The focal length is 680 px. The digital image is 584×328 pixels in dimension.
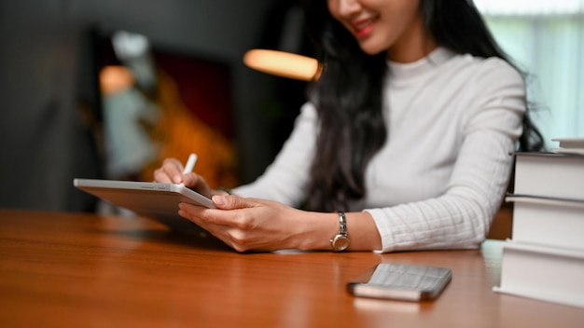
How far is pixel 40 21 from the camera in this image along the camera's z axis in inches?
113

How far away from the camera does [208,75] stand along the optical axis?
3701 millimetres

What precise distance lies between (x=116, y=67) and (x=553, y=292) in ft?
8.52

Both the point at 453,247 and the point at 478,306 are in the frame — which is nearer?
the point at 478,306

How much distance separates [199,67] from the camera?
362 centimetres

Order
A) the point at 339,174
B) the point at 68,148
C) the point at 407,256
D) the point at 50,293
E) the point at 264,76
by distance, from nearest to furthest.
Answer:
the point at 50,293 < the point at 407,256 < the point at 339,174 < the point at 68,148 < the point at 264,76

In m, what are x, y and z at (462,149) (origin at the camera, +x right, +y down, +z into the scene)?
(0.35, -0.03, 1.38)

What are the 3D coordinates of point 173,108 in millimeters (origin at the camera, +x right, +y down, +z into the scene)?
(-580, -273, 3322)

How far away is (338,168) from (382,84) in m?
0.28

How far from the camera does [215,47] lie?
12.6ft

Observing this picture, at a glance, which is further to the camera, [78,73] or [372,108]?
[78,73]

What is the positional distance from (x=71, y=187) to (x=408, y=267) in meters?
2.40

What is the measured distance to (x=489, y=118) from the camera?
4.59ft

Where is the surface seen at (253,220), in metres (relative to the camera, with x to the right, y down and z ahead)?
(-0.06, 0.09, 1.03)

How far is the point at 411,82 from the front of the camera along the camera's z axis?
172 centimetres

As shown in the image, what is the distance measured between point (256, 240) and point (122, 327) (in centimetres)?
47

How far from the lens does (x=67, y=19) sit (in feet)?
9.73

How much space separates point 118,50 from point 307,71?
136 centimetres

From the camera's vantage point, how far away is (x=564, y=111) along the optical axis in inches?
183

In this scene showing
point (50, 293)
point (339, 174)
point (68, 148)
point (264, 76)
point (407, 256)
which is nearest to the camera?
point (50, 293)

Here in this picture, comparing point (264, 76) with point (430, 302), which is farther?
point (264, 76)

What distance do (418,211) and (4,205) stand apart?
82.3 inches

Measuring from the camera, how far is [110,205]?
118 inches
